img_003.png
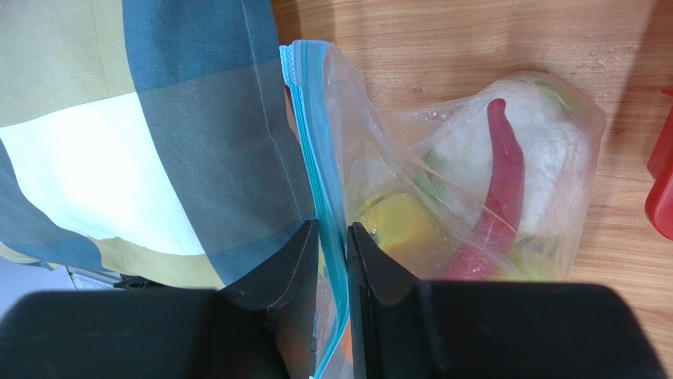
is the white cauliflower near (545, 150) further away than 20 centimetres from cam yes
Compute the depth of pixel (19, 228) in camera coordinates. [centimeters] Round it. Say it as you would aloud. thirty-eight centimetres
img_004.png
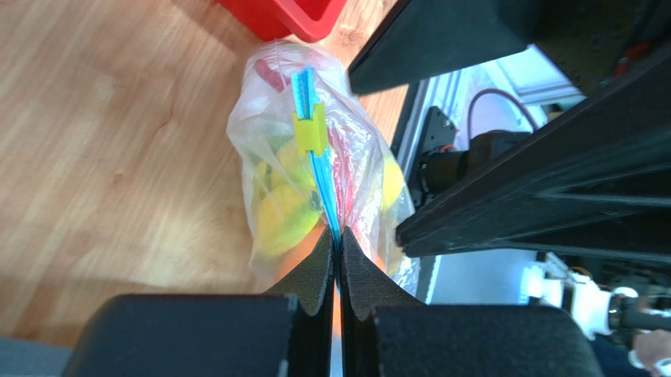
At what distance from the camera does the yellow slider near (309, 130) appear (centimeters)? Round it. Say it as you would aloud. ten centimetres
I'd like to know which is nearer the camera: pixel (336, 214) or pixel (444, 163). pixel (336, 214)
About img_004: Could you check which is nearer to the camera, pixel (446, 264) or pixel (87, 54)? pixel (87, 54)
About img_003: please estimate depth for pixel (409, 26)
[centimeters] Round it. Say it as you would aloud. twenty-eight centimetres
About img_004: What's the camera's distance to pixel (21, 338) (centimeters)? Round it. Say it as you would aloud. twenty-two centimetres
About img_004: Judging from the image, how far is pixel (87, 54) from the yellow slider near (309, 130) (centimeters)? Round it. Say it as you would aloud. twenty-three centimetres
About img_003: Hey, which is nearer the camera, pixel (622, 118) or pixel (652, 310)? pixel (622, 118)
